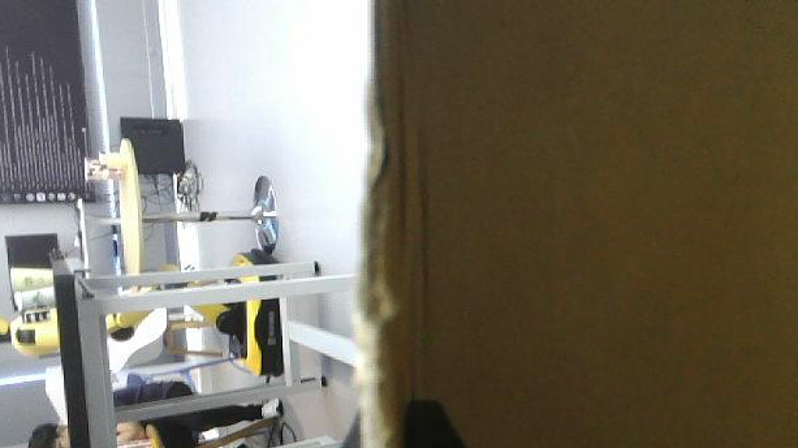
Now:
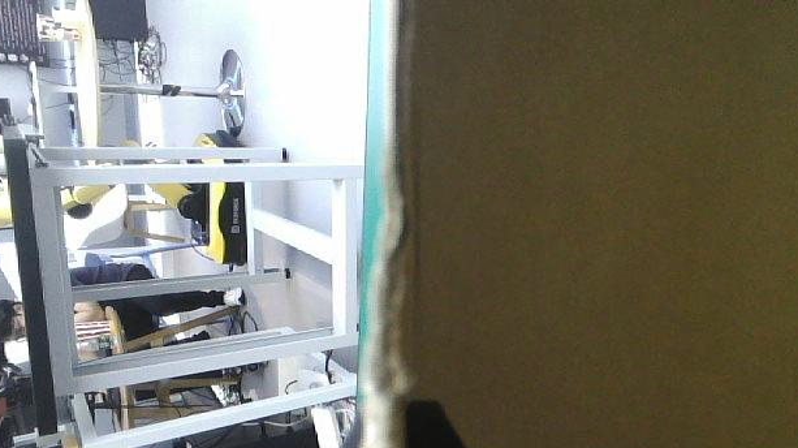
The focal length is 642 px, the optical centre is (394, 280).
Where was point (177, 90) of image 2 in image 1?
[214, 216]
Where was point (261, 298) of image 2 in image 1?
[298, 409]
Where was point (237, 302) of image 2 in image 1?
[275, 413]
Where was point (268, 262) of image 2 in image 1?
[305, 372]
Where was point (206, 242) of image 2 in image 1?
[243, 356]
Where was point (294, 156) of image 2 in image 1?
[326, 269]
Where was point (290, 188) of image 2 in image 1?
[323, 300]
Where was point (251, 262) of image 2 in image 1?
[288, 373]
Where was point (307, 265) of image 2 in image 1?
[343, 371]
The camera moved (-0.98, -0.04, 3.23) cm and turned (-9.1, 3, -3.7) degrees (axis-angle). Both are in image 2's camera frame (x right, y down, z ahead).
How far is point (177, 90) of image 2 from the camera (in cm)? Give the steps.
Match in image 1: (214, 216)
Lens distortion: small
With the camera's turn undone = (214, 216) rotated by (9.1, -3, 3.7) degrees = (179, 95)
Parallax in y = 95 - 90 = 5 px, too small to triangulate
Depth by eye ≈ 334.1 cm
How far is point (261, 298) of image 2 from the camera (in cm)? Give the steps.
Match in image 1: (298, 409)
Lens distortion: small
With the camera's turn undone = (298, 409) rotated by (9.1, -3, 3.7) degrees = (261, 299)
Parallax in y = 299 - 298 = 1 px, too small to triangulate
Depth by eye ≈ 326.1 cm
